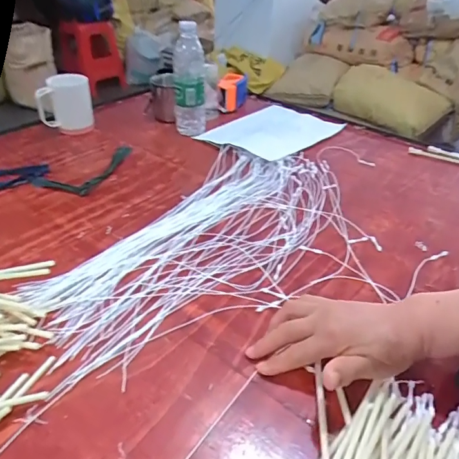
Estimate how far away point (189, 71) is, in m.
0.793
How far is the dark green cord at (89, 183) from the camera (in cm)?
72.6
